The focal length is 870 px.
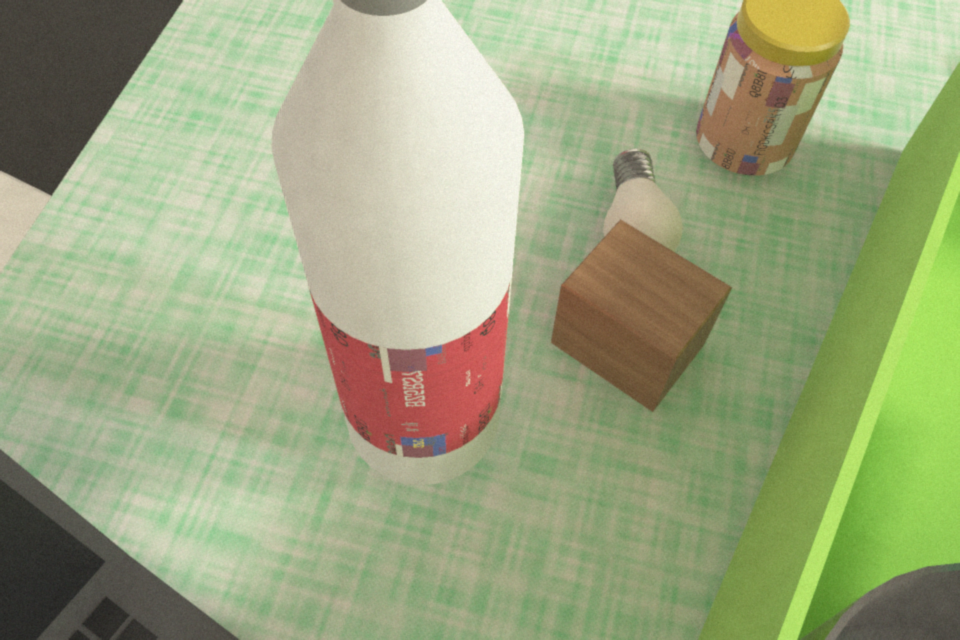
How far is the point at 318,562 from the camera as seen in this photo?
1.506 ft

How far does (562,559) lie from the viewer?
1.516ft

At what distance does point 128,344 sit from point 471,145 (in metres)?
0.330

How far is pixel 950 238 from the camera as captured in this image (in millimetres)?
571

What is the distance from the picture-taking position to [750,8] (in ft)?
1.701

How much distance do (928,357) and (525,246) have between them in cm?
25.4

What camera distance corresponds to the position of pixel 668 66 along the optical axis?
0.654m

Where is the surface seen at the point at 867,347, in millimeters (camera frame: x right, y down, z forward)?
(166, 12, 374)

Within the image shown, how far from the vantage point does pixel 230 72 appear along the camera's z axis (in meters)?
0.642

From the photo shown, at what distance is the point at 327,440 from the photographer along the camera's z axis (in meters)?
0.494

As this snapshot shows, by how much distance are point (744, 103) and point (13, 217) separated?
0.987 meters

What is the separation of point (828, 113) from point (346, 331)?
44.4cm

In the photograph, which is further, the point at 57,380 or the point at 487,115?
the point at 57,380

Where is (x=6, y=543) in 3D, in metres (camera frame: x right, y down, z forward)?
(-0.209, 0.098, 0.384)

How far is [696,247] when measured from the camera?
568mm

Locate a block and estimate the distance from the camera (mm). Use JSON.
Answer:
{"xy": [637, 313], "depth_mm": 464}

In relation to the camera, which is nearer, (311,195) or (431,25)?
(431,25)

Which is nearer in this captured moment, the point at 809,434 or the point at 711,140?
the point at 809,434
